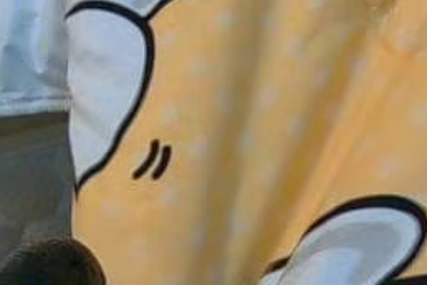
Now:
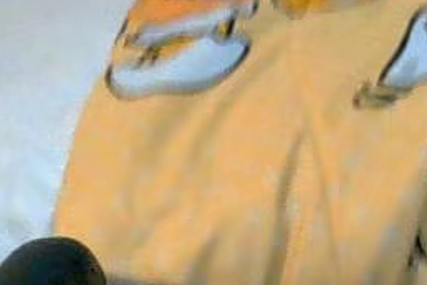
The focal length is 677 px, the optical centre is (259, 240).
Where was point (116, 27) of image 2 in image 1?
out of view
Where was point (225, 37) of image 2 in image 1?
out of view
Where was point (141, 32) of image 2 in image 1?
out of view
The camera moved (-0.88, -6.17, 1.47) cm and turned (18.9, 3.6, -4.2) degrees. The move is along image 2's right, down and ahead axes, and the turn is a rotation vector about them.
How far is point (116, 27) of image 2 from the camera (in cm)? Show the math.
In image 1: out of view, so can't triangulate
Estimated depth ≈ 80.5 cm
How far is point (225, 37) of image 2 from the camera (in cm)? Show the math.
In image 1: out of view, so can't triangulate
Estimated depth ≈ 62.9 cm
